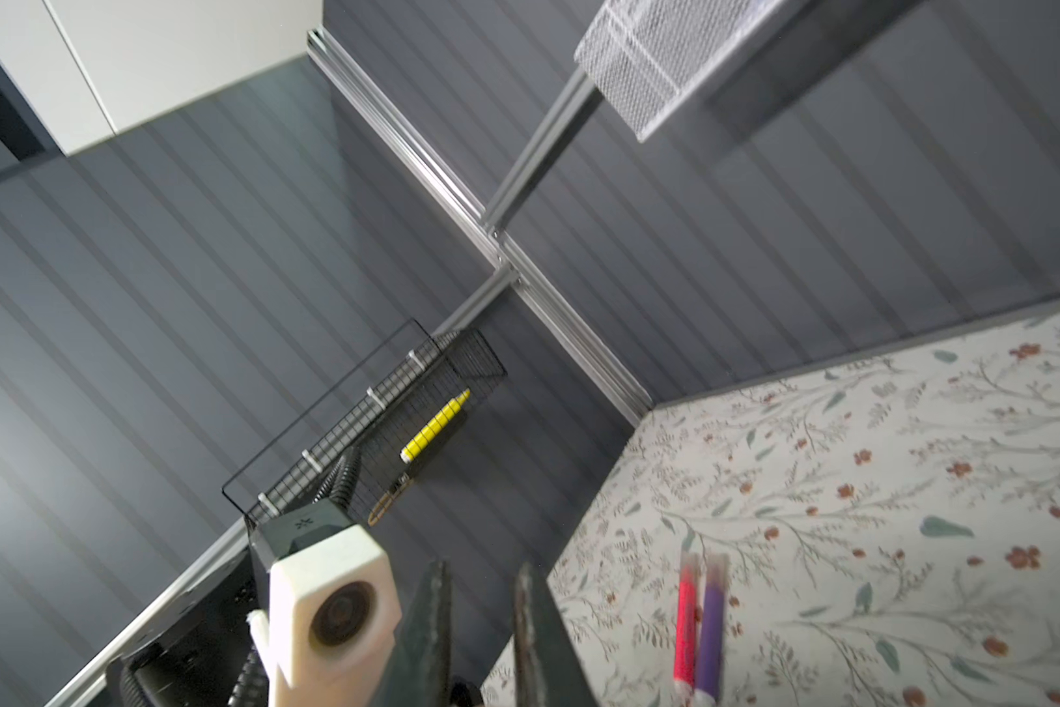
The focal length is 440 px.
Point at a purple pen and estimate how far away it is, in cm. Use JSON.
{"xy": [718, 565], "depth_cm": 44.3}
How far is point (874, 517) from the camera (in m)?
0.366
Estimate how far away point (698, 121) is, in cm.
51.8
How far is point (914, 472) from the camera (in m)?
0.369
